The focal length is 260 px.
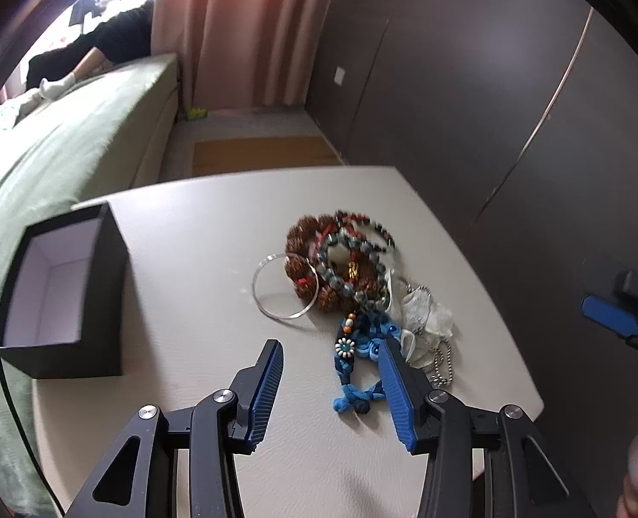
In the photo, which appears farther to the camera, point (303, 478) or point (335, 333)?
point (335, 333)

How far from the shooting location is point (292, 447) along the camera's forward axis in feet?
0.415

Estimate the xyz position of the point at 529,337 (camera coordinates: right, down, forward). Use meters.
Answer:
(0.484, 0.172, 0.442)

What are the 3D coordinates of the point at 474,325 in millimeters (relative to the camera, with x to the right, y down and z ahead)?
(143, 60, 207)

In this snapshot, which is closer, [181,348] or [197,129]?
[181,348]

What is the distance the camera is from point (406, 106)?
734 millimetres

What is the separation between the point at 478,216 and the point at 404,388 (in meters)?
0.636

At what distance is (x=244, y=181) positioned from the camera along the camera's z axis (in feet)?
0.887

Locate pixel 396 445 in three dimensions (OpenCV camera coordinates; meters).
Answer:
(0.050, 0.121, 0.135)

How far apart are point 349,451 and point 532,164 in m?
0.608

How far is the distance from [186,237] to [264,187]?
99 mm

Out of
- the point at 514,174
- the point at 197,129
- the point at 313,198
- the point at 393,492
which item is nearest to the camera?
the point at 393,492

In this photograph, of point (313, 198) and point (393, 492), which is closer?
point (393, 492)

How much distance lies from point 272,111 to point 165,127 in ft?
2.572

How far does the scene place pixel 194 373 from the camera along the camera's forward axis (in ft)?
0.471

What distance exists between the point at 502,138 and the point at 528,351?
19.81 inches

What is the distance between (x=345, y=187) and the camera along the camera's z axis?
0.294 m

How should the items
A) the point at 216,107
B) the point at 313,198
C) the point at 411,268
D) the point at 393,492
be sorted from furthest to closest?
1. the point at 216,107
2. the point at 313,198
3. the point at 411,268
4. the point at 393,492

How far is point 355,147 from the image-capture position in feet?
3.506

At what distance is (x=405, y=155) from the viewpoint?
31.18 inches

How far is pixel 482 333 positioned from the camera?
202 millimetres

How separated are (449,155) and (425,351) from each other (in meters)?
0.630

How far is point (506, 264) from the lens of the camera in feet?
1.650
